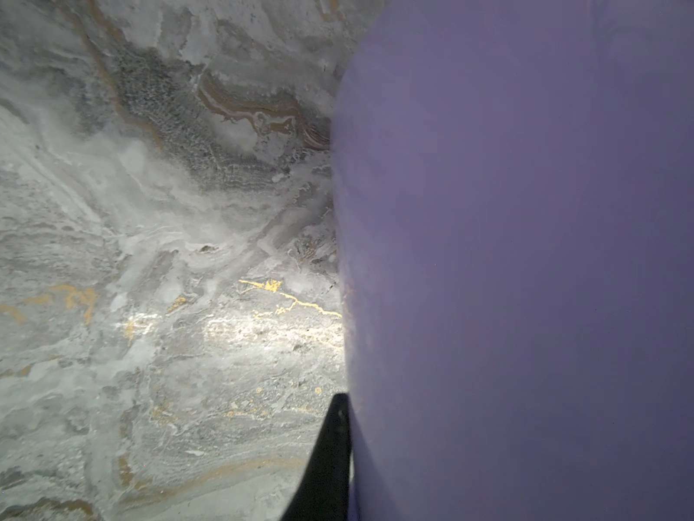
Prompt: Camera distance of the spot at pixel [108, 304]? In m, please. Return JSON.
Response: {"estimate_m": 0.158}

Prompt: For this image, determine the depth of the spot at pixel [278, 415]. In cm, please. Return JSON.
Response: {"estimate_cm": 21.9}

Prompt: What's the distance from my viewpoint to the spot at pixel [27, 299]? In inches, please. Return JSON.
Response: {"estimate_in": 5.7}

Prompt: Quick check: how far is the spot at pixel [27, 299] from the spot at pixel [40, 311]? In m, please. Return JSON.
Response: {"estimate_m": 0.007}

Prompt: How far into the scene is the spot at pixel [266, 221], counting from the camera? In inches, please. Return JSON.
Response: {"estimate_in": 6.9}

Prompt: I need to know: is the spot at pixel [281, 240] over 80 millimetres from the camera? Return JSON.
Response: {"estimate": true}

